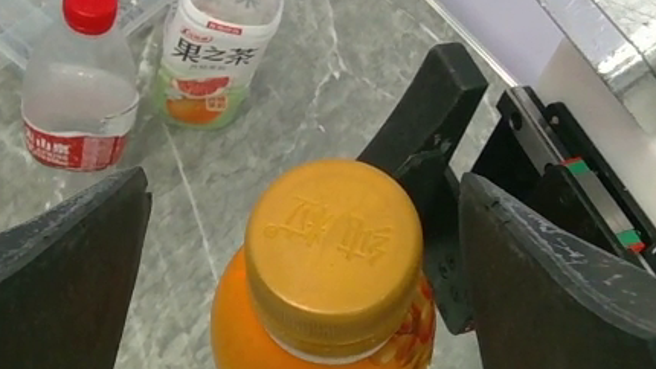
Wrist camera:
> From the cap at 333,231, how far is the orange bottle at 324,299? Answer in metres. Format: JSON
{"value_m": 0.015}
> What's the camera's distance to the orange bottle? Answer in metres. Format: JSON
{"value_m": 0.137}
> Please work out how wide the cap at 333,231 is. Answer in metres. Format: JSON
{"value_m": 0.038}
